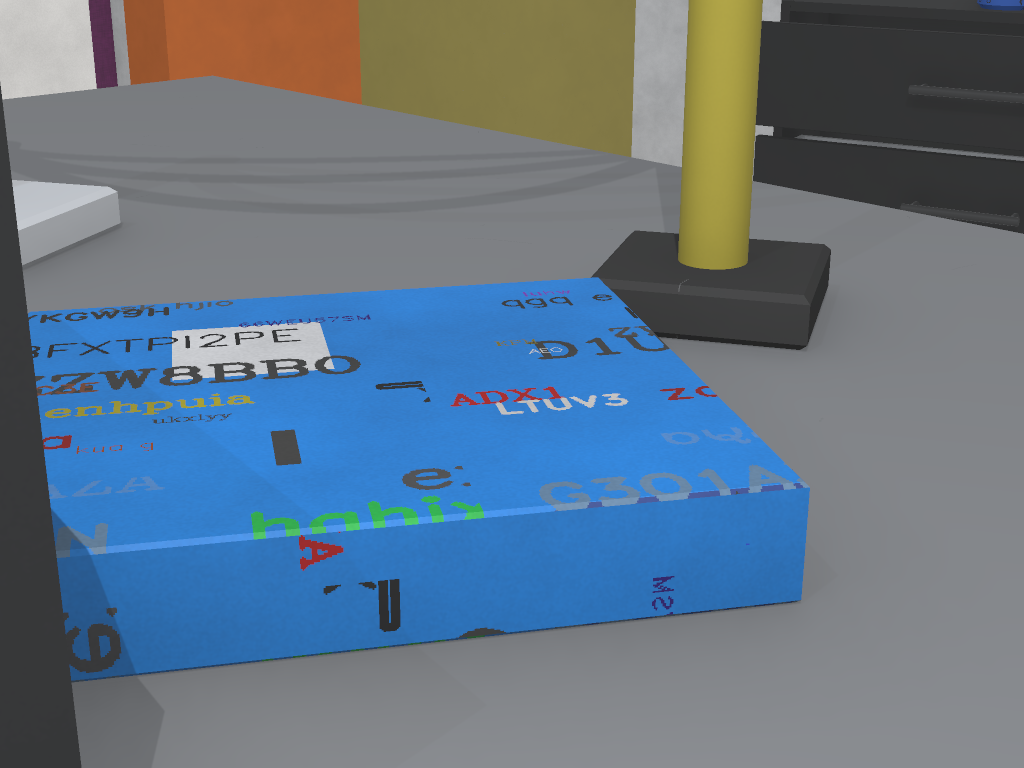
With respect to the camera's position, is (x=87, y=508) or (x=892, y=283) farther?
(x=892, y=283)

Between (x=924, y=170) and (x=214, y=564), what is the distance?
1.717 meters

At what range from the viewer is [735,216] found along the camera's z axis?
395 mm

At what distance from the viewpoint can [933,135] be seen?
1.791m

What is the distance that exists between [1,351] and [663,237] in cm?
30.8

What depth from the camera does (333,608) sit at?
0.233 m

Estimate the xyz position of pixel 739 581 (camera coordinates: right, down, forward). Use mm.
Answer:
(39, 34, 248)

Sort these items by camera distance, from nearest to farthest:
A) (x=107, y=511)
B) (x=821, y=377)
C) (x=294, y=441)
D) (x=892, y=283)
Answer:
(x=107, y=511) < (x=294, y=441) < (x=821, y=377) < (x=892, y=283)

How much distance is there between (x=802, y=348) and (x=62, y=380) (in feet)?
0.618

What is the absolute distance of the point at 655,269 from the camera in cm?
39.9

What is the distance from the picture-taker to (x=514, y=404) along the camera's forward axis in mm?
279

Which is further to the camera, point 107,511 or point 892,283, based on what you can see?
point 892,283

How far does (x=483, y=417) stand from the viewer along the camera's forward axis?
0.895 feet

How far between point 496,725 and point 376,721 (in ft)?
0.059

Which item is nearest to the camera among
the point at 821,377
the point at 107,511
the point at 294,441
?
the point at 107,511

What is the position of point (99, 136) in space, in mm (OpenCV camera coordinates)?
(-189, -113, 667)

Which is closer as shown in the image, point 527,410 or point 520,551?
point 520,551

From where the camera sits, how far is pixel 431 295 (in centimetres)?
34.8

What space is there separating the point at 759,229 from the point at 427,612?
29.9 centimetres

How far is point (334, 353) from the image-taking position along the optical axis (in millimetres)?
307

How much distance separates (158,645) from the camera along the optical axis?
0.750ft

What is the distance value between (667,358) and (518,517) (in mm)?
81

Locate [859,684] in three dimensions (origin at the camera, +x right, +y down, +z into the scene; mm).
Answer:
(54, 47, 228)
